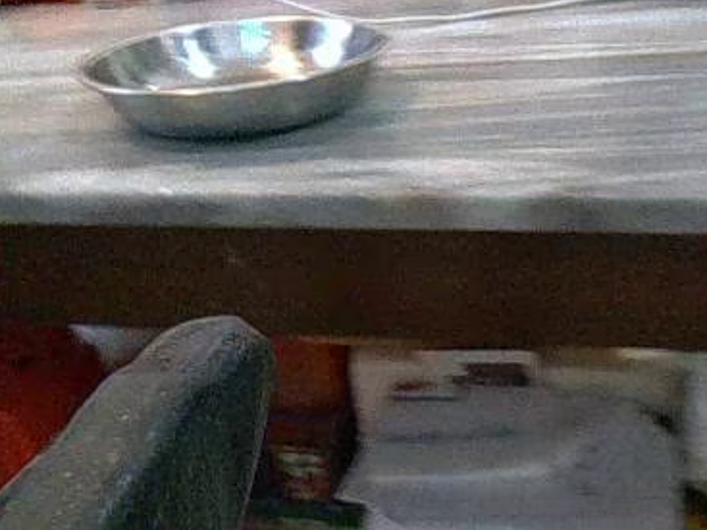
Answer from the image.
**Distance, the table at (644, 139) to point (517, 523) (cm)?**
Roughly 51.1 centimeters.

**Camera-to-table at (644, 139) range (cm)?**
33.4 centimeters.

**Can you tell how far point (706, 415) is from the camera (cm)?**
The depth is 80.9 centimeters.

